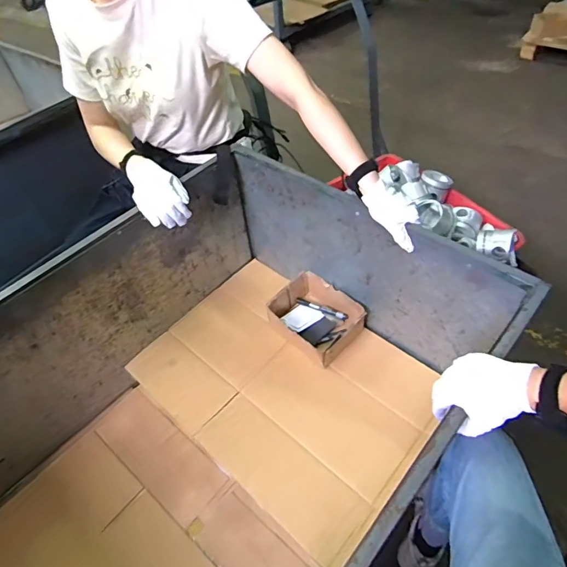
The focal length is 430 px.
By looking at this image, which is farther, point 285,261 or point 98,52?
point 285,261

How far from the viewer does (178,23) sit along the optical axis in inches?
31.48

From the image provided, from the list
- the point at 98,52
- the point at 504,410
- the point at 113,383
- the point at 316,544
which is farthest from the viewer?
the point at 113,383

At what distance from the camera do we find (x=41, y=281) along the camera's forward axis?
0.773 meters

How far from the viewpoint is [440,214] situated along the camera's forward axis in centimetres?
120.3

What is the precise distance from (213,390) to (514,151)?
5.740ft

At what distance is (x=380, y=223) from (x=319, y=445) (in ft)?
1.568

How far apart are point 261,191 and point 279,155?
1.113 feet

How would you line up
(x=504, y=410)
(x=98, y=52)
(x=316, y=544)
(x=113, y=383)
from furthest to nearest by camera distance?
(x=113, y=383), (x=98, y=52), (x=316, y=544), (x=504, y=410)

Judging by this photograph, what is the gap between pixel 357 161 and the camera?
788 mm

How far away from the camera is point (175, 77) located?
2.789ft

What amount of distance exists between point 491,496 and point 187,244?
78.1 centimetres

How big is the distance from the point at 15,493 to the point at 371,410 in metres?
0.815

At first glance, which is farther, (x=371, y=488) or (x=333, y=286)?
(x=333, y=286)

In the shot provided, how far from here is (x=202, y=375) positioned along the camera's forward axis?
1024mm

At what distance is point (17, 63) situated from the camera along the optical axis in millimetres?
1684

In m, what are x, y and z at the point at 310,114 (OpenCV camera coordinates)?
(0.050, -0.317, 0.799)

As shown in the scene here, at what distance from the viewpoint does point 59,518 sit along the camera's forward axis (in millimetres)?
944

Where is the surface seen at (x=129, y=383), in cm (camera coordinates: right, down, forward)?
(-39.2, 25.4, 108.9)

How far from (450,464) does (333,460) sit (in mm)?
242

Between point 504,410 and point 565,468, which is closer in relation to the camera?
point 504,410

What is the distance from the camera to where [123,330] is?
1.001 meters

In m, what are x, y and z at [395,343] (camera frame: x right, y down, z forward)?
(0.272, 0.146, 1.039)
